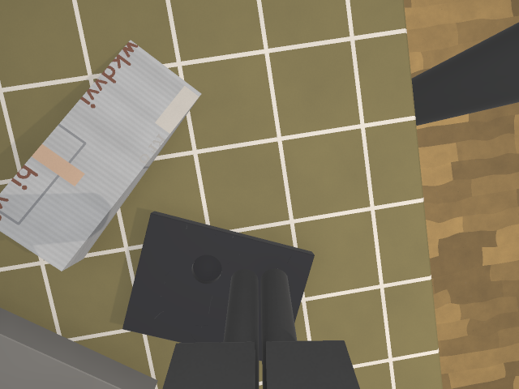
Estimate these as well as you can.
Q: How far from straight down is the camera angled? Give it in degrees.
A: 6
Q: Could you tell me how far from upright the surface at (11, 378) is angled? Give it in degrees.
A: 90
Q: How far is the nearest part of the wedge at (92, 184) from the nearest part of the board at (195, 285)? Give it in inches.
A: 0.8
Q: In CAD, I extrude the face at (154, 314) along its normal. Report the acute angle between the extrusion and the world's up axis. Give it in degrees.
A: 0
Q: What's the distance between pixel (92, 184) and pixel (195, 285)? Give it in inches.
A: 3.6
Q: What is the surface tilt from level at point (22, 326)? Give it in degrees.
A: 90
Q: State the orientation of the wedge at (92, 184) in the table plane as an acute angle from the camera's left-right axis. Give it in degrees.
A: 53
